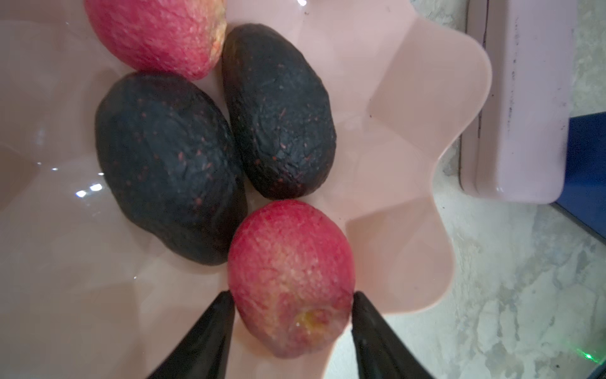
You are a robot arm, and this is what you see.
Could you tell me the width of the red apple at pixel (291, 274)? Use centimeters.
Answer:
5.1 cm
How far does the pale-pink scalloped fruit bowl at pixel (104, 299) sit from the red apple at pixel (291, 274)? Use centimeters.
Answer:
9.7 cm
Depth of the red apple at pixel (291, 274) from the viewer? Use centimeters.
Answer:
7.6 cm
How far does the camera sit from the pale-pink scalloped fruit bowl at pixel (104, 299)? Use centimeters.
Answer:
10.2 cm
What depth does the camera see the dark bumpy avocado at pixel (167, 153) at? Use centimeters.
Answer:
8.4 cm
